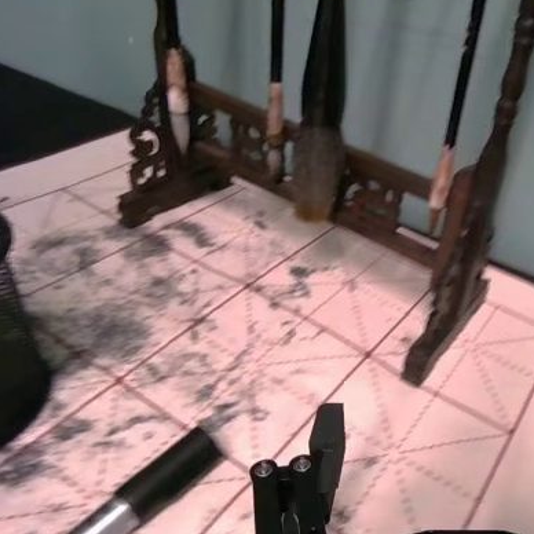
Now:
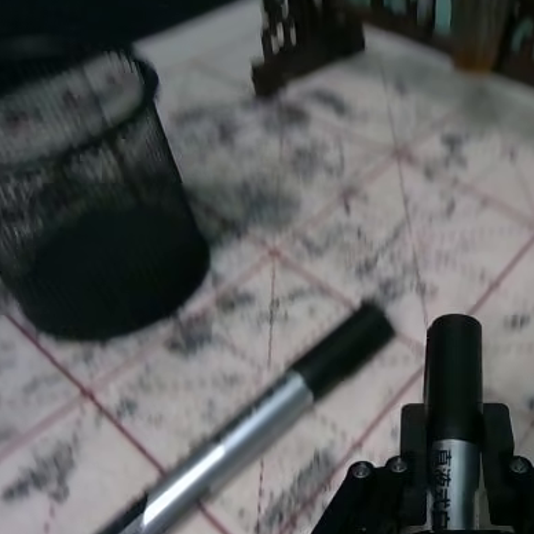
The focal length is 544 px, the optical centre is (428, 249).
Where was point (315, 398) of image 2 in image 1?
[140, 520]
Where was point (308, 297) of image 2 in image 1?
[146, 423]
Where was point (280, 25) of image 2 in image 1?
[148, 165]
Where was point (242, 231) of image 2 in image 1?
[90, 360]
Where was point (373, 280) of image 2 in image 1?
[211, 404]
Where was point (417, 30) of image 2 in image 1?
[267, 182]
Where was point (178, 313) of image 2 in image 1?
[11, 444]
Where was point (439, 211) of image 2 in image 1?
[279, 339]
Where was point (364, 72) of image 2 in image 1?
[227, 207]
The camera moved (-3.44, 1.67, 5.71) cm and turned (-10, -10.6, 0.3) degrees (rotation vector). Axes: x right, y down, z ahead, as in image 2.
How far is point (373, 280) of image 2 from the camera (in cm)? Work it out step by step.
In image 1: (211, 404)
Lens distortion: small
With the camera's turn undone = (211, 404) rotated by (10, 10.6, -0.3) degrees = (326, 300)
Disparity in x = 326 − 373 = -47 px
Pixels from centre = 326 − 428 = -102 px
Depth = (focal length × move right − pixels from centre × move ahead) / disparity = (544 × (-3.44) − (-102) × 5.71) / (-47) = (-1871.36 − (-582.42)) / (-47) = -1288.94 / (-47) = 27.4 cm
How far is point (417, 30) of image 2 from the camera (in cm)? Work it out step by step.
In image 1: (267, 182)
Lens distortion: small
With the camera's turn undone = (267, 182) rotated by (10, 10.6, -0.3) degrees = (368, 87)
Disparity in y = 87 − 30 = 57 px
Pixels from centre = 87 − 249 = -162 px
Depth = (focal length × move down − pixels from centre × move ahead) / disparity = (544 × 1.67 − (-162) × 5.71) / 57 = (908.48 − (-925.02)) / 57 = 1833.5 / 57 = 32.2 cm
